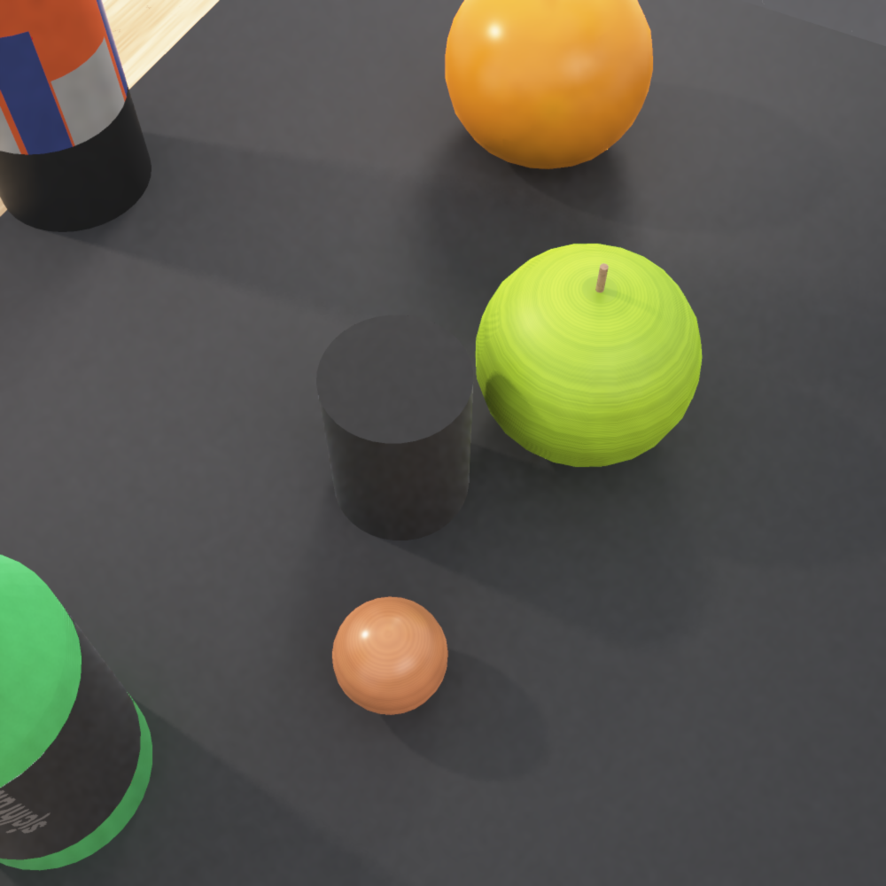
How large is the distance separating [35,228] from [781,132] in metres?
0.303

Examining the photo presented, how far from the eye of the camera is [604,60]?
0.381 m

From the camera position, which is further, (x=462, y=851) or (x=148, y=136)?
(x=148, y=136)

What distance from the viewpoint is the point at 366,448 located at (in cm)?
30.3

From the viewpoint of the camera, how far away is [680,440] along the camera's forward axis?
36.9cm

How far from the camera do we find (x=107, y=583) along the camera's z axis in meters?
0.341

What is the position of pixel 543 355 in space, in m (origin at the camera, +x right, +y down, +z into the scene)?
(0.029, -0.025, 0.316)

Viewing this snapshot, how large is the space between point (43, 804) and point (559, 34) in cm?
29.1

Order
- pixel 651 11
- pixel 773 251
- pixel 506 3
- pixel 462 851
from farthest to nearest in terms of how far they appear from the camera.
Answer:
pixel 651 11
pixel 773 251
pixel 506 3
pixel 462 851

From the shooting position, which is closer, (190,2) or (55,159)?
(55,159)

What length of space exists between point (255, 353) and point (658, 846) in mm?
211

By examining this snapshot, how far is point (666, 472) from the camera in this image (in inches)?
14.26

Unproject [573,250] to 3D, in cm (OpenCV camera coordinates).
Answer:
(4.0, -5.9, 33.3)

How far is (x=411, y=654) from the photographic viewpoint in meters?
0.296

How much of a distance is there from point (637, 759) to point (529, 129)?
0.222m

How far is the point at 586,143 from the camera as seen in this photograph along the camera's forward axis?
40.0 centimetres

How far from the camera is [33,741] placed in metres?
0.234

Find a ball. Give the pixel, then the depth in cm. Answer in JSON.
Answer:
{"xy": [390, 656], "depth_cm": 29.5}
